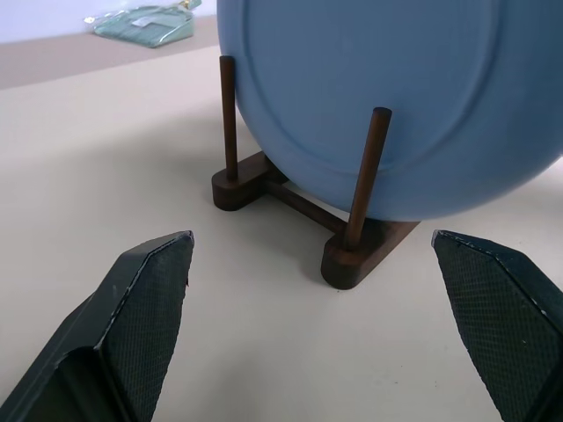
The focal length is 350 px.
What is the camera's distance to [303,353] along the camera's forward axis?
0.157 m

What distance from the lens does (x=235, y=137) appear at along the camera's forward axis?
220 millimetres

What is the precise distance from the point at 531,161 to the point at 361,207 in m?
0.070

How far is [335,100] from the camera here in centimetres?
16.5

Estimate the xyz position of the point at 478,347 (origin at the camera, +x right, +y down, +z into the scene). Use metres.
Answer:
(0.046, 0.032, 0.081)

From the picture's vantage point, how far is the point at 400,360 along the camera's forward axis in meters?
0.156

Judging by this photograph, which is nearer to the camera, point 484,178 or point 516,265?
point 516,265

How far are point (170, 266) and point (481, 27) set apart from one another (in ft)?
0.409

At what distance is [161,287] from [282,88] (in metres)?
0.135

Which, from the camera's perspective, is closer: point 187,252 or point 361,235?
point 187,252

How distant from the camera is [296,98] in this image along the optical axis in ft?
0.591

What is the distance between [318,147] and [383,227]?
6.2 cm

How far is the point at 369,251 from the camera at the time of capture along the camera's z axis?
0.617 feet

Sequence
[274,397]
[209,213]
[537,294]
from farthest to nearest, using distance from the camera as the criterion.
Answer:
[209,213]
[274,397]
[537,294]

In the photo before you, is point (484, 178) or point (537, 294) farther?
point (484, 178)

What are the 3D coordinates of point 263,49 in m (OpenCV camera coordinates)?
(-0.009, -0.083, 0.180)

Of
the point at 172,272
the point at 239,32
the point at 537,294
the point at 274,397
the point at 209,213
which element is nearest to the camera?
the point at 537,294

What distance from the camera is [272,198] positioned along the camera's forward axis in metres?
0.250

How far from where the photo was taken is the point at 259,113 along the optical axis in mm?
202

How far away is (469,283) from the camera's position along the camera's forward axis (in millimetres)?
85

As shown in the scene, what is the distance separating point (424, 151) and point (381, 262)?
0.082 m

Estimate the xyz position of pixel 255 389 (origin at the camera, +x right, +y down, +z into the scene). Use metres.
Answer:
(-0.010, 0.072, 0.140)

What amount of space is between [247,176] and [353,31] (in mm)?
121
